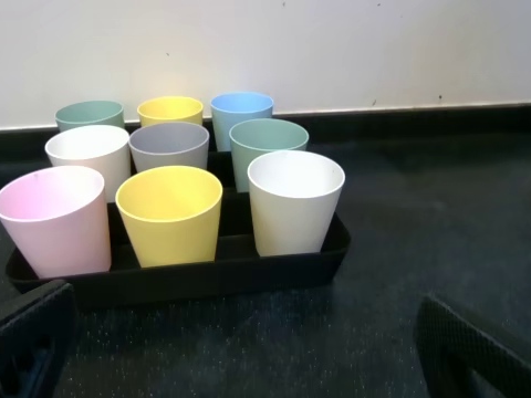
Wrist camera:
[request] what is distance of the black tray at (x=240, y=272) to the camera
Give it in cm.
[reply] Depth: 27.0 centimetres.
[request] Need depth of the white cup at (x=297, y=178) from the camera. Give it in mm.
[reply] The depth is 306 millimetres.
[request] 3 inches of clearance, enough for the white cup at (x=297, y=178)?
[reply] yes
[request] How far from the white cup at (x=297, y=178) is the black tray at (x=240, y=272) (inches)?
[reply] 3.7 inches
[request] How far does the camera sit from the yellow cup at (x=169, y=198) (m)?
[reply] 0.300 metres.
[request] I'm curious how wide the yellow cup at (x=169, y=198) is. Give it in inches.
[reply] It measures about 2.6 inches.
